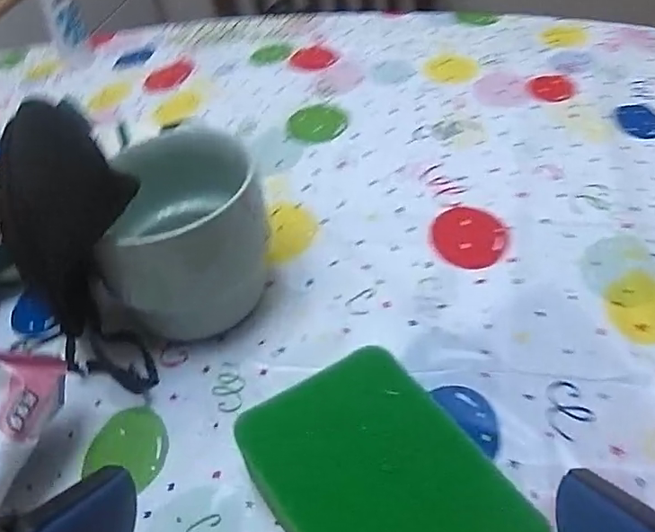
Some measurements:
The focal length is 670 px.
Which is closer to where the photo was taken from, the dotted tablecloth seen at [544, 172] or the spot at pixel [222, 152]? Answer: The spot at pixel [222, 152].
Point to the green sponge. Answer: [392, 498]
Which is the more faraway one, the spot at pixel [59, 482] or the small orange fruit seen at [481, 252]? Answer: Can't see any small orange fruit.
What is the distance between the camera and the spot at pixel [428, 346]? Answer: 0.295 m.
